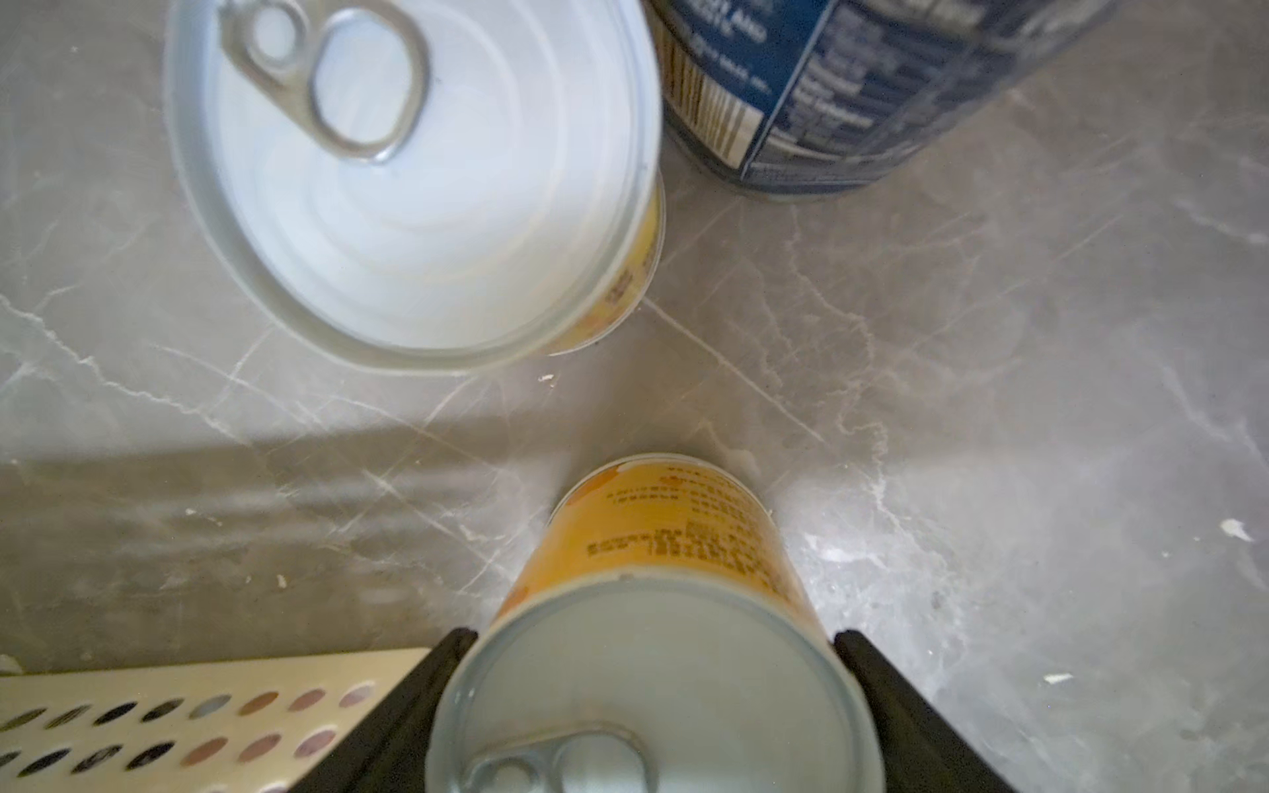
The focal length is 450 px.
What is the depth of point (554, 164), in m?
0.071
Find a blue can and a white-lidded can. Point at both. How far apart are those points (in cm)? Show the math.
Blue can: pixel (808, 92), depth ≈ 7.2 cm
White-lidded can: pixel (416, 150), depth ≈ 7.1 cm
Difference in the image plane ≈ 6.4 cm
Depth difference = 7.2 - 7.1 = 0.1 cm
Distance = √(difference in the image plane² + depth difference²) = √(6.4² + 0.1²) = 6.4 cm
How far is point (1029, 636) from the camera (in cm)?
14.6
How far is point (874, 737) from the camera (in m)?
0.068
